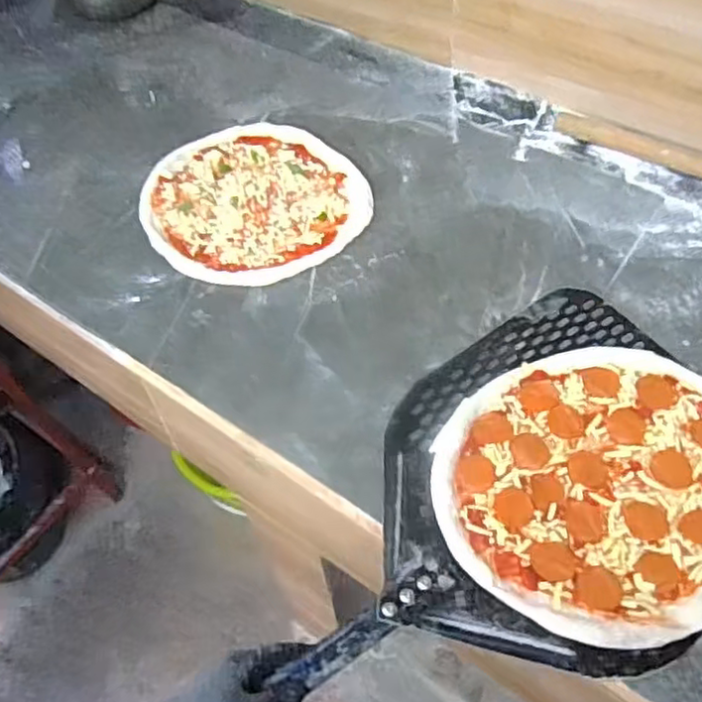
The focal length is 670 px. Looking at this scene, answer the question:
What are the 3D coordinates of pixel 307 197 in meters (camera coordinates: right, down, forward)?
(-0.060, -0.213, 0.929)

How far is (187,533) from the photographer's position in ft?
5.510

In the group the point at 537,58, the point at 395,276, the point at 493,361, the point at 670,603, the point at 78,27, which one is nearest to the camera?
the point at 670,603

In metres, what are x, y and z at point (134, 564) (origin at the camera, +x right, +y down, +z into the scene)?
(-0.531, 0.523, 1.641)

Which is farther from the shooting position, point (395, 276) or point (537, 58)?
point (537, 58)

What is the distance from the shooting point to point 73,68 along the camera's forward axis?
114.8 cm

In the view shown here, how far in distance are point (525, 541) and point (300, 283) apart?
1.336ft

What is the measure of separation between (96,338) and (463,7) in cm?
71.6

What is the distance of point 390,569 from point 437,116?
0.697 m

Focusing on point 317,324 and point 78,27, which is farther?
point 78,27

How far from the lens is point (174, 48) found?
1.167 metres

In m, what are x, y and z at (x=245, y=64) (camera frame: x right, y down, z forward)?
(-0.179, -0.485, 1.131)

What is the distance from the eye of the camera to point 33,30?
1212 millimetres

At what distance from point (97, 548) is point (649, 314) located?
137.8 cm

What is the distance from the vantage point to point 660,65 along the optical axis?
875 mm

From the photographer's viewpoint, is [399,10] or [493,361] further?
[399,10]

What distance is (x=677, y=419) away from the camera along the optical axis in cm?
70.6

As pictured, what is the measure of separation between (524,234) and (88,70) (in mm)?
797

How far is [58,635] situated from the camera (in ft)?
5.098

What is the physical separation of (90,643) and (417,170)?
4.314ft

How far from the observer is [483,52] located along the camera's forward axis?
1.037m

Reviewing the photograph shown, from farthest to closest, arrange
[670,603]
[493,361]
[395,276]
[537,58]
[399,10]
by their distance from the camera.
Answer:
[399,10] > [537,58] > [395,276] > [493,361] > [670,603]

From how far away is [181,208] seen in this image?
926 millimetres
